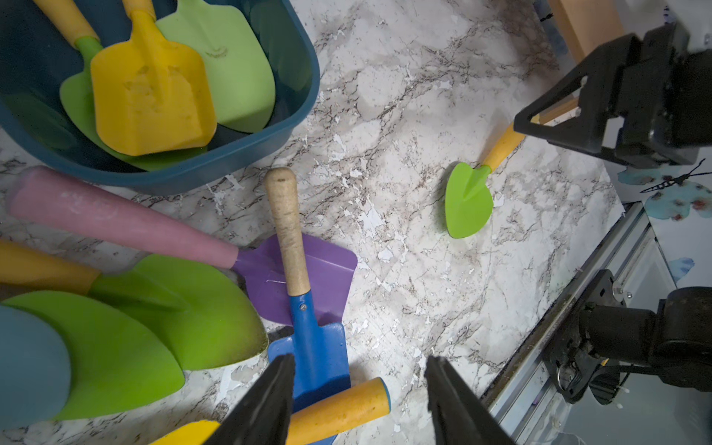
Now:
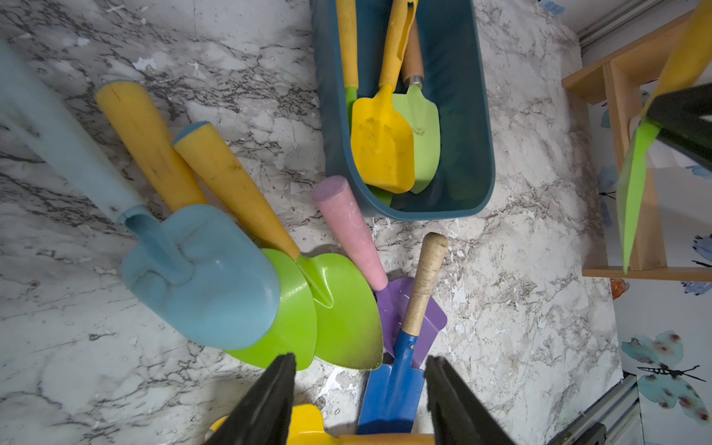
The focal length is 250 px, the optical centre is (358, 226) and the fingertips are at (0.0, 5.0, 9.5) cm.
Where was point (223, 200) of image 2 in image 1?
out of view
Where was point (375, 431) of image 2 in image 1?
[308, 404]
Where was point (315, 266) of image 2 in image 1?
[140, 278]
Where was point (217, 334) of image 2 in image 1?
out of view
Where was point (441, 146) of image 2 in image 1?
[267, 56]
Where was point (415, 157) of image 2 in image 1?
[214, 88]
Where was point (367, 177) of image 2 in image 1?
[152, 145]
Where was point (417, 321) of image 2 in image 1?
[298, 277]
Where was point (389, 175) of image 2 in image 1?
[190, 127]
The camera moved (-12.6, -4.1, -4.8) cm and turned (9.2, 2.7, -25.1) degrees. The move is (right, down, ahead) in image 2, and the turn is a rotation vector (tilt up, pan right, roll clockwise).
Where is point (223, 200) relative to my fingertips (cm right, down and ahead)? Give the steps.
Match in image 1: out of view, so can't triangulate
Depth ≈ 16.2 cm
Right of the camera = (x - centre x) × depth / focal length = (223 - 358) × 16.2 / 250 = -8.7 cm
Down from the camera = (y - centre y) × depth / focal length = (200 - 226) × 16.2 / 250 = -1.7 cm
Offset = (right, down, depth) - fingertips = (-8.7, -1.7, 16.2) - (0.0, 5.0, 9.5) = (-8.7, -6.7, 6.7) cm
If I closed now, would that point be between the fingertips? no
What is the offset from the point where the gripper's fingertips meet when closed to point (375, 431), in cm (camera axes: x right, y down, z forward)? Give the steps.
Match in image 1: (308, 404)
Lens distortion: small
Without the rotation = (308, 404) rotated by (-9.2, -2.7, 25.1) degrees = (197, 427)
Shift in x = 197 - 375 = -178 px
Pixels from centre = 197 - 358 = -161 px
Depth = (focal length × move right - pixels from centre × move ahead) / shift = (250 × (-12.6) - (-161) × (-4.8)) / (-178) = (-3150 - 772.8) / (-178) = -3922.8 / (-178) = 22.0 cm
Right of the camera ≈ 1.5 cm
Down from the camera ≈ 16.9 cm
Offset = (right, down, depth) - fingertips = (1.5, 16.9, 22.0) - (0.0, 5.0, 9.5) = (1.5, 11.9, 12.5) cm
If I closed now, would that point be between the fingertips? no
